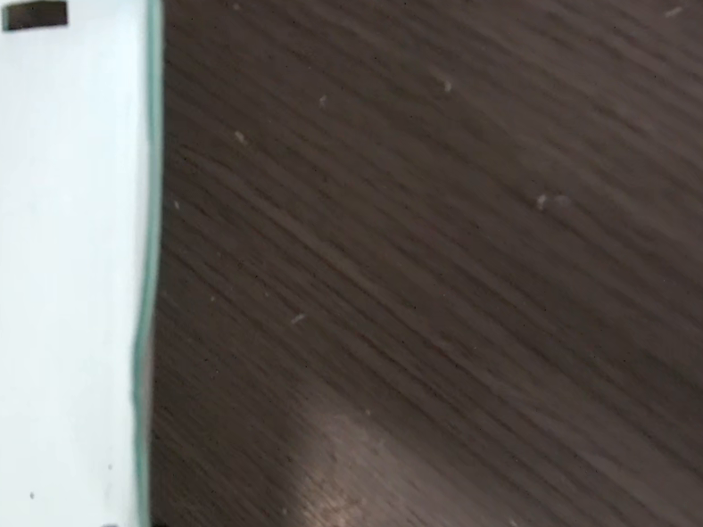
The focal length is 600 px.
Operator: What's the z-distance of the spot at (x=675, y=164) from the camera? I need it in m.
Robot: 0.117 m
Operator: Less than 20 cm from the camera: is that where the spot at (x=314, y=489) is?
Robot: yes
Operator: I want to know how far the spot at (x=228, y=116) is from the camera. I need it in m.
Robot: 0.120 m
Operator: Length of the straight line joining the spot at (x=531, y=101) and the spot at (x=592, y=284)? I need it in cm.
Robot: 3.1 cm
